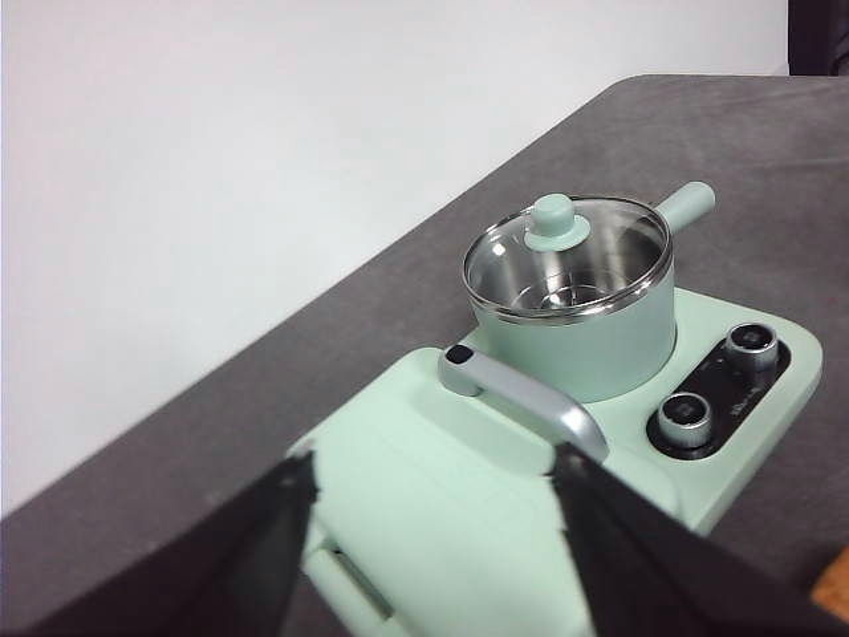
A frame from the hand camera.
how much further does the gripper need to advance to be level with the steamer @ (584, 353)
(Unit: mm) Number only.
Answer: 283
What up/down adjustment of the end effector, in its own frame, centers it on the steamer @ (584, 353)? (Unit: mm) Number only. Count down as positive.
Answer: 100
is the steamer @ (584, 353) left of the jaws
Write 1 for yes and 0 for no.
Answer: 0
